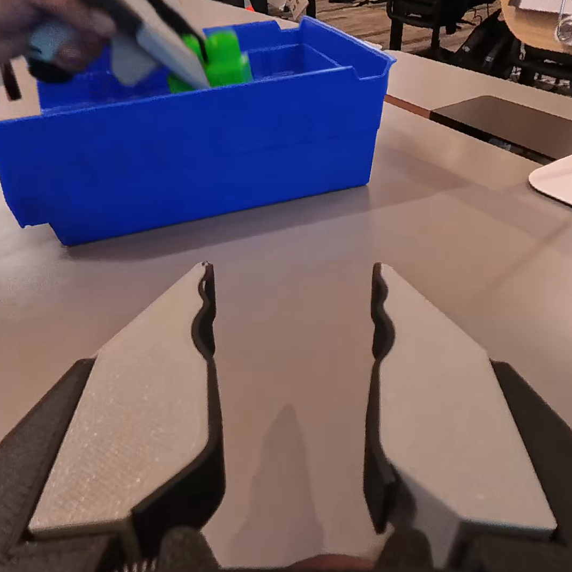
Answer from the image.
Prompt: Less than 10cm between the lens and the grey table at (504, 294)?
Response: no

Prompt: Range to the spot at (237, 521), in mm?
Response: 178mm

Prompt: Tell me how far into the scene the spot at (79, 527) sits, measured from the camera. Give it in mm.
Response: 60mm

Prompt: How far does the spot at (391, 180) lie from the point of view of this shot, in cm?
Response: 40.0cm

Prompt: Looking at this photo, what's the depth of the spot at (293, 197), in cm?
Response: 38.2cm

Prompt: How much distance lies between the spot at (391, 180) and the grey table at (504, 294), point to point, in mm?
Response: 167mm

